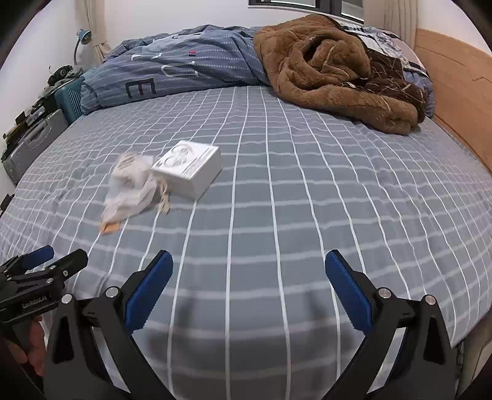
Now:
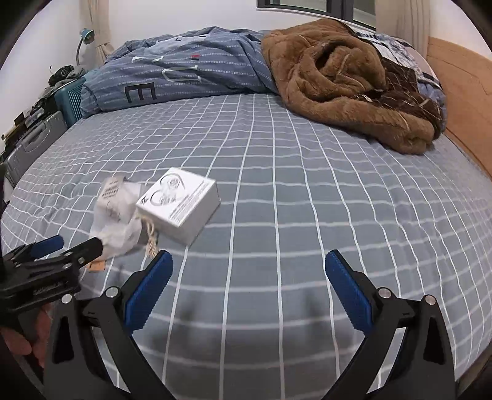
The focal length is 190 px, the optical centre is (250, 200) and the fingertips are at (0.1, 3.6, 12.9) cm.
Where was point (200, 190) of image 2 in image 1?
[207, 154]
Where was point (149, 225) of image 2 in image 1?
[163, 186]
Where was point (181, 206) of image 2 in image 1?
[191, 165]
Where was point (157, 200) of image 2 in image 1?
[170, 163]
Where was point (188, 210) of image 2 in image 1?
[197, 167]
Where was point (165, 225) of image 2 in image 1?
[178, 181]
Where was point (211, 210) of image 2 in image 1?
[215, 173]
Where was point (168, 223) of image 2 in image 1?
[181, 178]
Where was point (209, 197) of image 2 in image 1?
[214, 160]
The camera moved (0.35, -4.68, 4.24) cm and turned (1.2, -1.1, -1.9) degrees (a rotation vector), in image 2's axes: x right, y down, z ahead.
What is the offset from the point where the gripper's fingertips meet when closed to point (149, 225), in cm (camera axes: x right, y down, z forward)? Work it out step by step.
In image 1: (163, 186)
Lens distortion: too large to triangulate
Depth ≈ 18.8 cm
Right of the camera ≈ -11.2 cm
Down from the camera ≈ 2.7 cm
Offset = (right, down, depth) - fingertips = (-11.2, 2.7, 18.8) - (0.1, 3.6, 12.9) = (-11.3, -0.9, 5.9) cm
Between the fingers? no
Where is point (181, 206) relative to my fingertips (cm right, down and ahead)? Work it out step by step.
In image 1: (191, 165)
Lens distortion: small
Without the rotation = (191, 165) rotated by (-1.2, 1.1, 1.9) degrees = (196, 167)
Parallax in y = 167 - 206 = -39 px
Pixels from centre = 167 - 200 = -33 px
Depth = (focal length * move down - pixels from centre * move ahead) / parallax = (190 * (-4.68) - (-33) * 4.24) / (-39) = (-889.2 - (-139.92)) / (-39) = -749.28 / (-39) = 19.2 cm
Right of the camera ≈ -7.3 cm
Down from the camera ≈ 0.6 cm
Offset = (right, down, depth) - fingertips = (-7.3, 0.6, 19.2) - (0.1, 3.6, 12.9) = (-7.4, -3.0, 6.3) cm
Between the fingers? no
